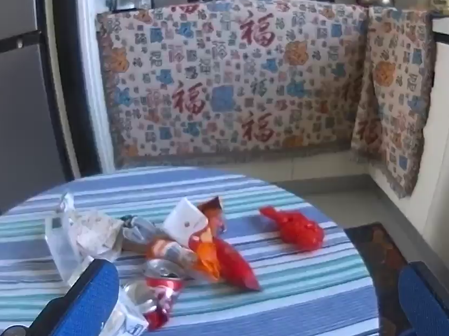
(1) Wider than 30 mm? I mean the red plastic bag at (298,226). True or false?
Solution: True.
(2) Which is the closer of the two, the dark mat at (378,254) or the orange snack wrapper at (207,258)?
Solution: The orange snack wrapper.
